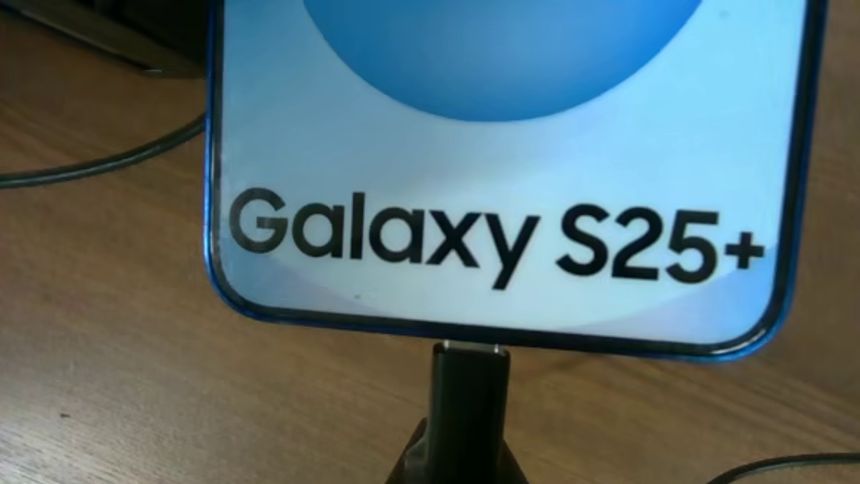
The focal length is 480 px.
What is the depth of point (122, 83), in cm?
37.8
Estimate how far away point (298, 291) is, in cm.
6.4
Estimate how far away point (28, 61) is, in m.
0.387
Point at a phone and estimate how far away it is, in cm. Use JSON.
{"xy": [507, 168], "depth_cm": 5.9}
